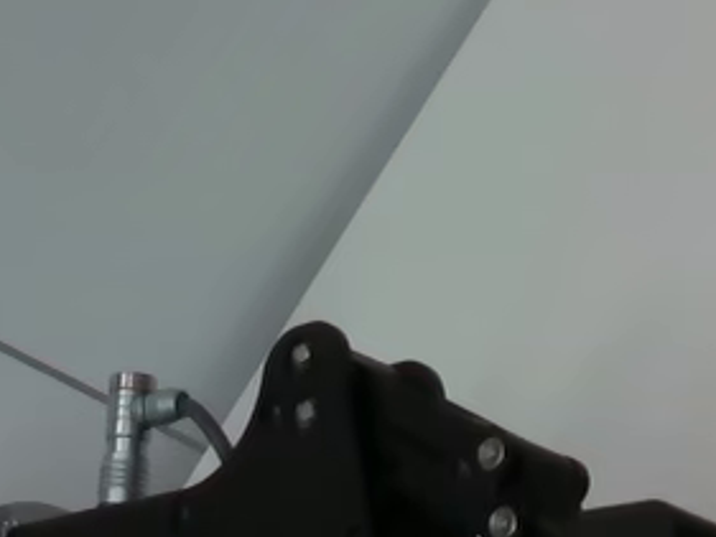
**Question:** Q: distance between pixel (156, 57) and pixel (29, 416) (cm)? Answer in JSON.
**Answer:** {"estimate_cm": 16.6}

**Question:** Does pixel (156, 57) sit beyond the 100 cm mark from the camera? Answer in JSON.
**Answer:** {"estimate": false}

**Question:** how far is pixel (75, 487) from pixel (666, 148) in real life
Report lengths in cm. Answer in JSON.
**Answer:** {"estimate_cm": 30.3}

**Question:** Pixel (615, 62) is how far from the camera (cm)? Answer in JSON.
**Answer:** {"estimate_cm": 60.1}

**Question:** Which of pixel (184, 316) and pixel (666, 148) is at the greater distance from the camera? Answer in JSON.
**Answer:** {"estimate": "pixel (184, 316)"}

